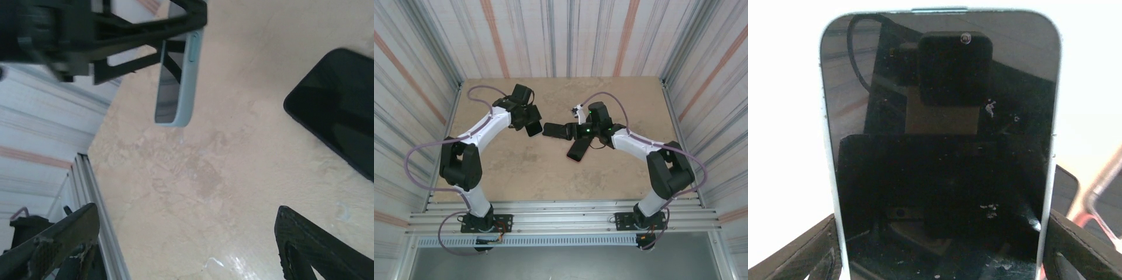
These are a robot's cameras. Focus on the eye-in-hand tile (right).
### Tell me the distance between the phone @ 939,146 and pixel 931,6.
Roughly 174 mm.

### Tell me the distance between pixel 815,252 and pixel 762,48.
Roughly 166 mm.

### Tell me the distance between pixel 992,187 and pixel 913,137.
Roughly 31 mm.

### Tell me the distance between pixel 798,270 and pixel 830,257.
Roughly 18 mm.

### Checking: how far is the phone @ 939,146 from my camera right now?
I'd estimate 80 mm.

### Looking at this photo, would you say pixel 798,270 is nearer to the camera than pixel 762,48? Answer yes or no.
Yes.

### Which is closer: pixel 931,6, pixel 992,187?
Pixel 992,187 is nearer the lens.

